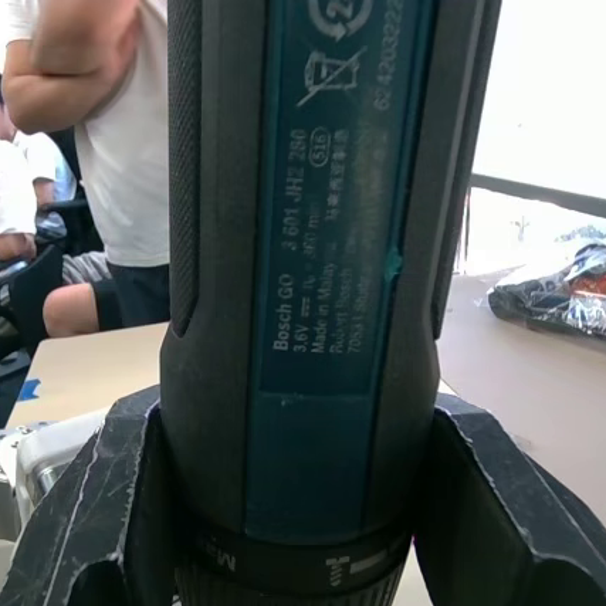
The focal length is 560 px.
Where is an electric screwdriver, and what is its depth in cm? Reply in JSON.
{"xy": [324, 127], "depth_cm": 5.5}
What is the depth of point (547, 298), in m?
0.57
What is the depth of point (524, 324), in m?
0.58
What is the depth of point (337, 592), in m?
0.07
